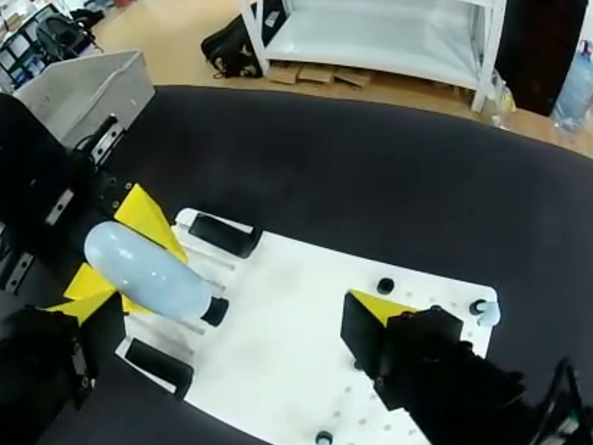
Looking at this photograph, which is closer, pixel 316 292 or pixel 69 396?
pixel 69 396

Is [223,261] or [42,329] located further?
[223,261]

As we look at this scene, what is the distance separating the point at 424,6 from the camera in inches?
48.66

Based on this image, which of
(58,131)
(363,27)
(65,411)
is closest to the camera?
(65,411)

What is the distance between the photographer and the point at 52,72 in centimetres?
42.3

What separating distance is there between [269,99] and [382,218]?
19.9cm

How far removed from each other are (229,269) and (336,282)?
89 mm

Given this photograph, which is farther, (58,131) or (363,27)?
(363,27)

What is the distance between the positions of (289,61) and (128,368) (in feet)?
5.280

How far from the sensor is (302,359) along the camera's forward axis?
0.209 meters

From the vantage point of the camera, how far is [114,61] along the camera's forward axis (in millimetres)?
360

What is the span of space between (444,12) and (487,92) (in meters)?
0.552

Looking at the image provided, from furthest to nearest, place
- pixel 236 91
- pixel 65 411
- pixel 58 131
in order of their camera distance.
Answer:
pixel 58 131, pixel 236 91, pixel 65 411

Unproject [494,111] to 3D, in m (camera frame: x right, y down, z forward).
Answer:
(0.935, -0.461, 1.108)

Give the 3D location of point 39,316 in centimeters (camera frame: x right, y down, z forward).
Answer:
(-7.2, 3.1, 6.2)

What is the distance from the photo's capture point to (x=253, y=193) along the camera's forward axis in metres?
0.286

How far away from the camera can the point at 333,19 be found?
1.424m

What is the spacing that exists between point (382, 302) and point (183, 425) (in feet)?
0.655

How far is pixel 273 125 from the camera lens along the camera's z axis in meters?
0.322

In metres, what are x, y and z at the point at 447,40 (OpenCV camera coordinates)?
(0.826, -0.881, 1.218)

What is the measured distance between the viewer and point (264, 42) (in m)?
1.398

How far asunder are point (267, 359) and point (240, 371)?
23mm

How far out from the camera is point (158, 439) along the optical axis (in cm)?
18.8
